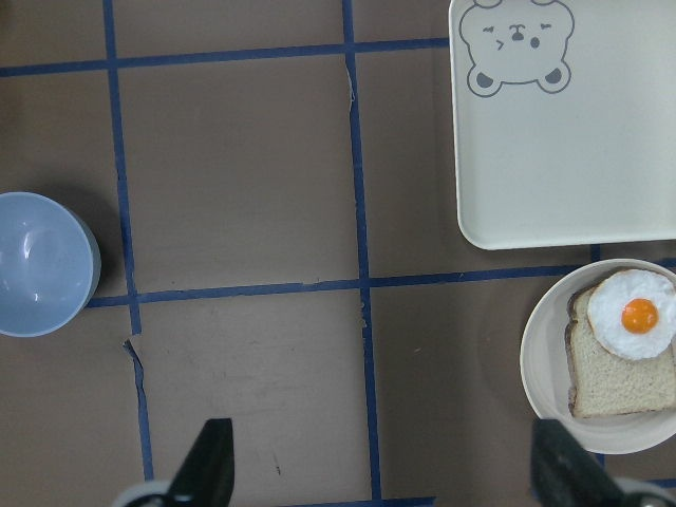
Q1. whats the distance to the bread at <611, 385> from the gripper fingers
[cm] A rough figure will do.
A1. 43 cm, roughly.

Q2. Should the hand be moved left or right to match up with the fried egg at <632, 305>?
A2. Hmm, right.

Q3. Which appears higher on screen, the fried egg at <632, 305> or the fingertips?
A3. The fried egg at <632, 305> is higher in the picture.

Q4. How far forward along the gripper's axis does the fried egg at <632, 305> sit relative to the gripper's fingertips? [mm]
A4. Looks like 319 mm.

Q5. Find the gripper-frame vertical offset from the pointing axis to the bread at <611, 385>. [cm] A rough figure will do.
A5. You'd move 11 cm down.

